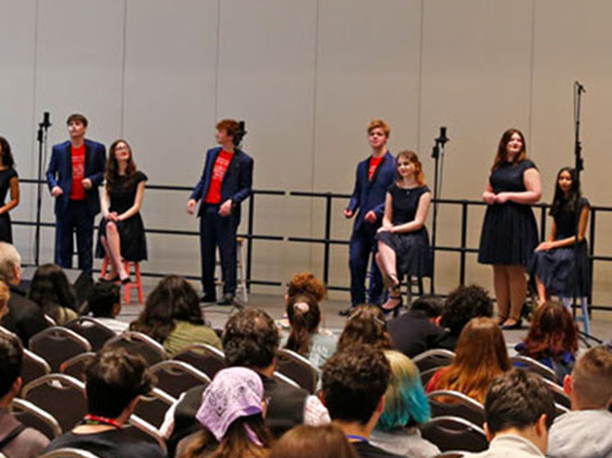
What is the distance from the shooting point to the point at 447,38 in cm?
1309

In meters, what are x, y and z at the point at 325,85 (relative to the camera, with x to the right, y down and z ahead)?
(0.17, -1.25, 13.48)

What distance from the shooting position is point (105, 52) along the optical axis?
1412 centimetres

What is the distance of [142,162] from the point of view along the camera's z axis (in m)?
14.0

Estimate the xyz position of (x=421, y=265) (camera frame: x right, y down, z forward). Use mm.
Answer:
(827, 261, 11227)

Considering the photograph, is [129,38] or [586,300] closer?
[586,300]

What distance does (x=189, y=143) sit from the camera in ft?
45.6

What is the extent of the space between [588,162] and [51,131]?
4.92 meters

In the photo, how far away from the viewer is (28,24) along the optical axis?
14.3 m

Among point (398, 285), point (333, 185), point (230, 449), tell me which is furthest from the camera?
point (333, 185)

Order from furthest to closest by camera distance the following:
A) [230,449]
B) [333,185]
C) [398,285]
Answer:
1. [333,185]
2. [398,285]
3. [230,449]

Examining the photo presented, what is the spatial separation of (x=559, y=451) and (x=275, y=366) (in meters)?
2.04

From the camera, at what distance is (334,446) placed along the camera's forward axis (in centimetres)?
265

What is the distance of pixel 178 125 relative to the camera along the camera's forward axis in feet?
45.7

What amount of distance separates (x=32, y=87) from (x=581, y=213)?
18.8 feet

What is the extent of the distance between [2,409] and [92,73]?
9964mm

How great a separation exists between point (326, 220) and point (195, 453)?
9.14 metres

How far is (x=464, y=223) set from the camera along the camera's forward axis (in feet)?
41.2

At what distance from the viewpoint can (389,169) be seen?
1147 centimetres

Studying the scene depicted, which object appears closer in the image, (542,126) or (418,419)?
(418,419)

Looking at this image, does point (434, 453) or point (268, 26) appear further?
point (268, 26)

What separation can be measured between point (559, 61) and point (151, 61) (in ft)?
12.1

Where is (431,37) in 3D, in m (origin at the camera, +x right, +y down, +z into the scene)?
(1.05, -1.62, 13.13)
